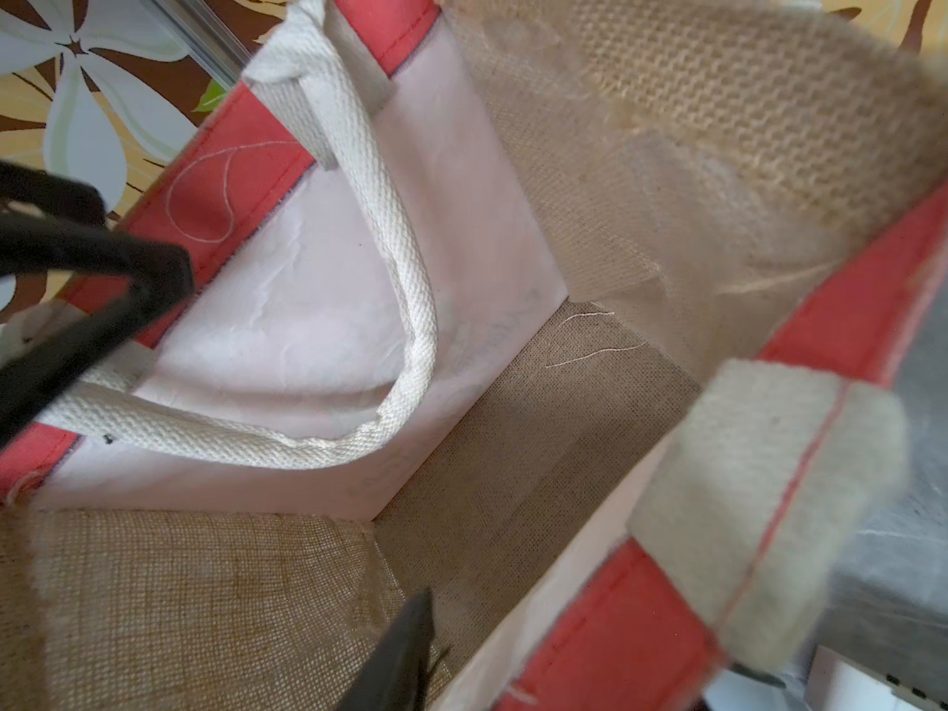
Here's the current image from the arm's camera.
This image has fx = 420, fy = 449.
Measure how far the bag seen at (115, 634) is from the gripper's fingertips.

About 7.1 in

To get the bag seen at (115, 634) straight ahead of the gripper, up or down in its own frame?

Down

